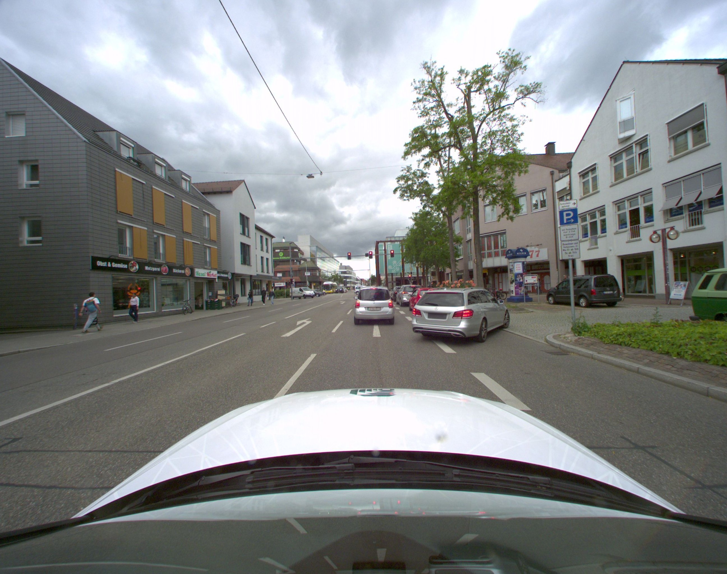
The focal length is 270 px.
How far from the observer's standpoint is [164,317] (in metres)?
17.2

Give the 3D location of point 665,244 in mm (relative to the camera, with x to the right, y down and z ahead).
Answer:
(15663, -2149, 14344)

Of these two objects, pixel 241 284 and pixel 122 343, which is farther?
pixel 241 284

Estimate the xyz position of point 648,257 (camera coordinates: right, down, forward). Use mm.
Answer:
(20441, -1992, 19875)

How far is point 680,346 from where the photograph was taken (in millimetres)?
4690

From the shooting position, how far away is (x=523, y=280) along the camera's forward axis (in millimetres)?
20588

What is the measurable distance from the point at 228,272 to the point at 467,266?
2841cm

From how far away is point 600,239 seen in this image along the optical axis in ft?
68.1

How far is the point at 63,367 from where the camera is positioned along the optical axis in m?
5.59

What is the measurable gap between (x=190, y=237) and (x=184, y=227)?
37.1 inches

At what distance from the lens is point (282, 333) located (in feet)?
29.7

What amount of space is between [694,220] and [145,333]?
27391 mm

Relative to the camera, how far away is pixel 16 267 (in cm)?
1325

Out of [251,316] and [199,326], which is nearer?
[199,326]

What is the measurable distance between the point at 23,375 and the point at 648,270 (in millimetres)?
30795

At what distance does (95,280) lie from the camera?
13.5m

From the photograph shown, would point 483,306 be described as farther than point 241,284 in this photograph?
No

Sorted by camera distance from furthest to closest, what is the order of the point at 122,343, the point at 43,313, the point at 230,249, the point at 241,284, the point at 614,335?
the point at 241,284 → the point at 230,249 → the point at 43,313 → the point at 122,343 → the point at 614,335

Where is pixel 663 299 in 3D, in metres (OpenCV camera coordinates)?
(17.84, 0.82, 16.45)

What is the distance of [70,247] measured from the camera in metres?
13.3

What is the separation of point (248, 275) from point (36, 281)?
1927 cm

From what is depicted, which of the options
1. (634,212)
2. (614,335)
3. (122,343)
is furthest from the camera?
(634,212)

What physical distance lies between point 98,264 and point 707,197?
3105 centimetres
